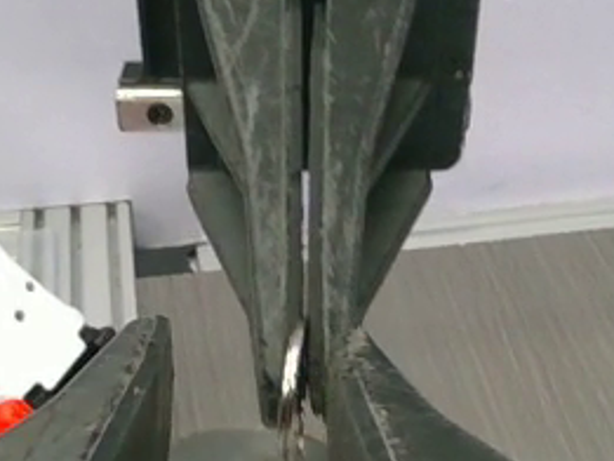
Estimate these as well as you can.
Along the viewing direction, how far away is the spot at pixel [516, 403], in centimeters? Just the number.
69.9
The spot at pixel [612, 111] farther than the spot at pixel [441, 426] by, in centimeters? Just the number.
77.1
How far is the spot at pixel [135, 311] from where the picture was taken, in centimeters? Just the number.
75.5
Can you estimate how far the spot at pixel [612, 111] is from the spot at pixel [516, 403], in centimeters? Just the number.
30.4
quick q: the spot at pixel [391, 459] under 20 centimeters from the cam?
Yes
